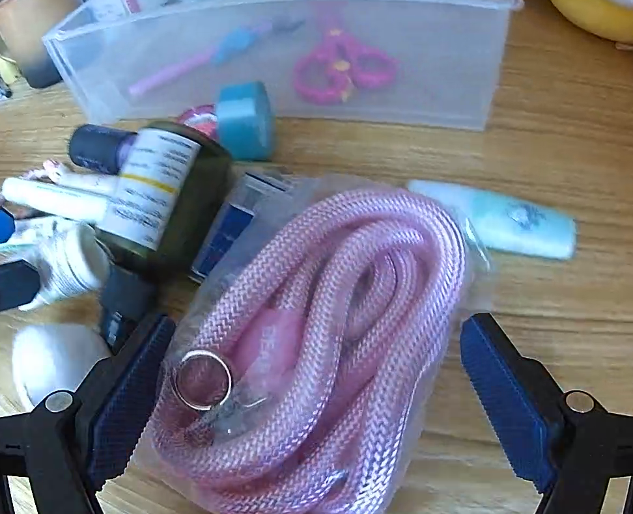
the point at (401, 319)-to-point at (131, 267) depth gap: 2.1 centimetres
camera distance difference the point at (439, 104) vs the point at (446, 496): 7.4 centimetres
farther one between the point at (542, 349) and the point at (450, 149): the point at (450, 149)
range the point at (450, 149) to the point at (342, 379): 12.7 centimetres
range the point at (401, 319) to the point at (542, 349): 5.8 centimetres
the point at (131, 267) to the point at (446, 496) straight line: 13.2 centimetres
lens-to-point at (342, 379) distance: 10.9 centimetres
